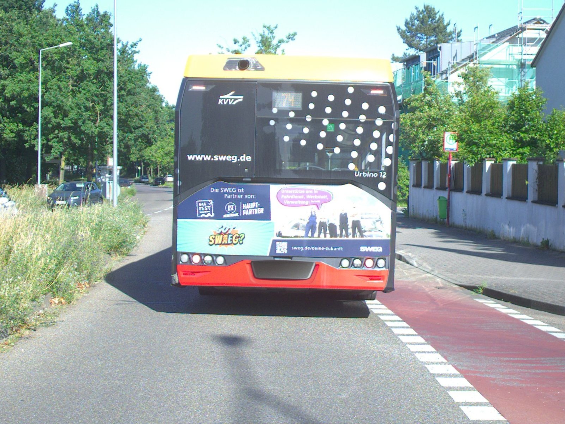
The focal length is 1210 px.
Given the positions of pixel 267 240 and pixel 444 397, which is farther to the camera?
pixel 267 240

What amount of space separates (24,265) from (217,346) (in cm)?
349

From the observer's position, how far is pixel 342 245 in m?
13.3

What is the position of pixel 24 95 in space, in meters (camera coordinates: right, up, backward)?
(-16.35, 7.33, -76.99)

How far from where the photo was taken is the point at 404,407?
8772 mm

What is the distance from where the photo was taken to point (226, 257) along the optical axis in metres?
13.3

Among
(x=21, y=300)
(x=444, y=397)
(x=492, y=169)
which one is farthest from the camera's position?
(x=492, y=169)

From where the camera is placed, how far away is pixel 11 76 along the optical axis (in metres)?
77.5

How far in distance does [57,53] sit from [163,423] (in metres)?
65.5

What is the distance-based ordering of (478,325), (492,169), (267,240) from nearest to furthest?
(267,240) → (478,325) → (492,169)

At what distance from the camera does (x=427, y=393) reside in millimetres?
9327

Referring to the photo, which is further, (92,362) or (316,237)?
(316,237)

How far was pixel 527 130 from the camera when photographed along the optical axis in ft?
115

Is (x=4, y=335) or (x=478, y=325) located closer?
(x=4, y=335)

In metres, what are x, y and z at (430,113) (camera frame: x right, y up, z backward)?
(5.25, 3.48, -42.96)

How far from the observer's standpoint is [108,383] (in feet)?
31.4

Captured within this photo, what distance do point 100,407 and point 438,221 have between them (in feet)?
111

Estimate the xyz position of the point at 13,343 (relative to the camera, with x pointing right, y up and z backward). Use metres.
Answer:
(-2.52, -1.23, -11.40)

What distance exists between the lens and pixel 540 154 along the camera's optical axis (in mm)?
34269

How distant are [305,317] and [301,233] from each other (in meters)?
1.69

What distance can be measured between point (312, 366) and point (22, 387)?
2582mm

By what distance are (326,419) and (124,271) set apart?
12723 mm

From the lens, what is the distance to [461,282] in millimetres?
21191
